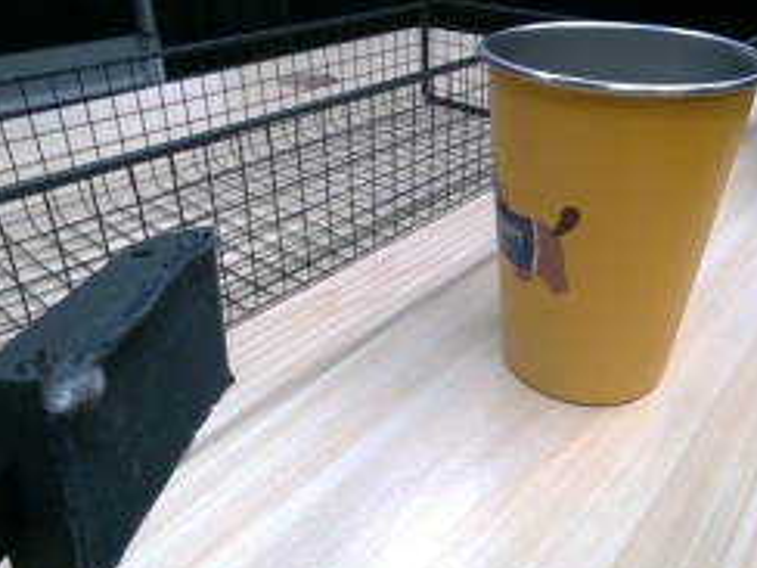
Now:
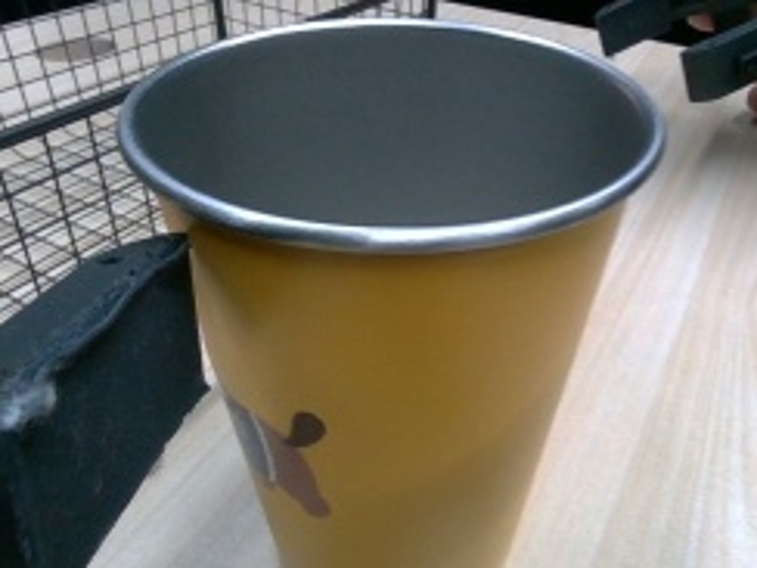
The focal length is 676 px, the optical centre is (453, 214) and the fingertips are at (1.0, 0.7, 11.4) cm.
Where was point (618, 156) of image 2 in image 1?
[739, 71]
